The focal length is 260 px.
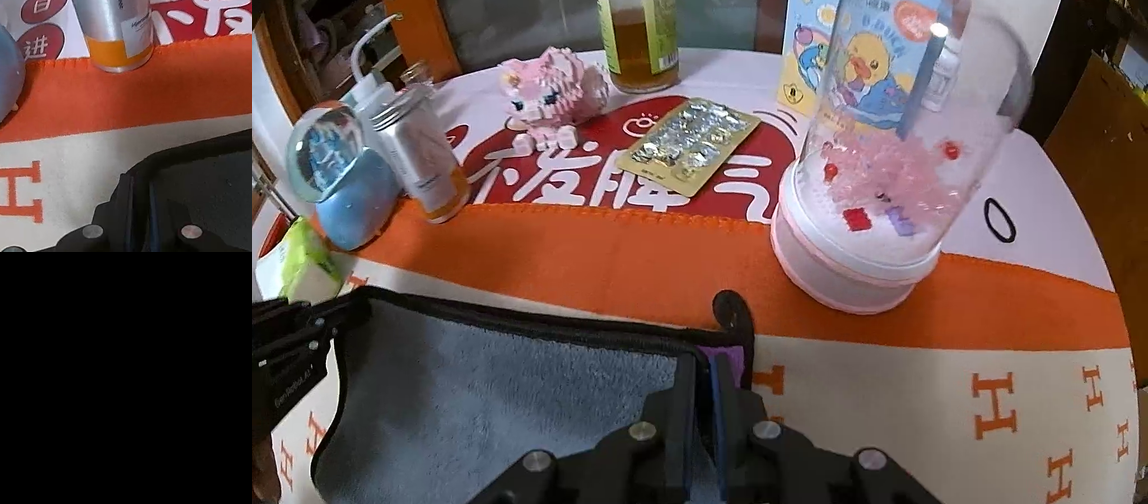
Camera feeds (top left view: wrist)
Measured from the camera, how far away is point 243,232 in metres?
0.124

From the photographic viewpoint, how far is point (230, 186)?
138mm

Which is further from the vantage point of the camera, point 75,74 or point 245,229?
point 75,74

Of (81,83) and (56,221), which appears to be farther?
(81,83)

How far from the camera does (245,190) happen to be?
0.443ft

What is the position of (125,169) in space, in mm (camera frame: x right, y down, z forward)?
(-1, 27, 161)

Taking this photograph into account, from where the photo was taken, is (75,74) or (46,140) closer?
(46,140)

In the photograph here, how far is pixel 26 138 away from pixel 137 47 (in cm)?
10.3

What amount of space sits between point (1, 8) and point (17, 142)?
0.505 feet

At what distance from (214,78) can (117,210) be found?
0.130m

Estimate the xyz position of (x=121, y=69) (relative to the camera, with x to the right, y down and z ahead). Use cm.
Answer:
(-0.4, -4.3, 19.1)

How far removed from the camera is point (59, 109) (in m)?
0.187

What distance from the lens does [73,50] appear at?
0.213 m

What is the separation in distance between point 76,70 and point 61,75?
13mm

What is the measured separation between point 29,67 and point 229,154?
6.87 inches

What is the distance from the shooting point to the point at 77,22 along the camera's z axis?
0.230m

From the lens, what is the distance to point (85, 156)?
0.553 ft

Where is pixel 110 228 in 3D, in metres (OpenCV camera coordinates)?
(-0.006, 0.036, 0.086)

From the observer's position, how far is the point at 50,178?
16.5 cm

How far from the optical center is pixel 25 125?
185mm

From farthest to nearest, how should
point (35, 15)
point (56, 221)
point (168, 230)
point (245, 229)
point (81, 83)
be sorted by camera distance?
point (35, 15)
point (81, 83)
point (56, 221)
point (245, 229)
point (168, 230)

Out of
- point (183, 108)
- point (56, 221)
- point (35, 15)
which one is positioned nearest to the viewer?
point (56, 221)
